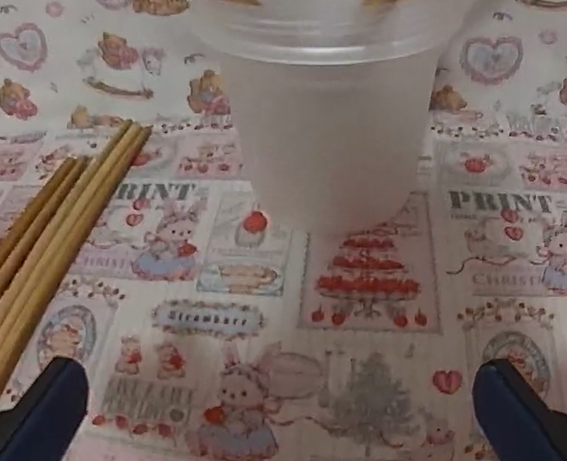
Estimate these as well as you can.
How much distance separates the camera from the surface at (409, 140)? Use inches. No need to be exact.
About 7 inches.
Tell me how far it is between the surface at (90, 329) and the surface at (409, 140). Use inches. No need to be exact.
About 6 inches.
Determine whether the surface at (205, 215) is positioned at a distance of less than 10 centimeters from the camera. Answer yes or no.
No.
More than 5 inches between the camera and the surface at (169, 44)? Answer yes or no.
Yes.
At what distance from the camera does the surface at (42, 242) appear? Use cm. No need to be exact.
It's 20 centimeters away.
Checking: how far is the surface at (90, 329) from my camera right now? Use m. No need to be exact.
I'd estimate 0.17 meters.
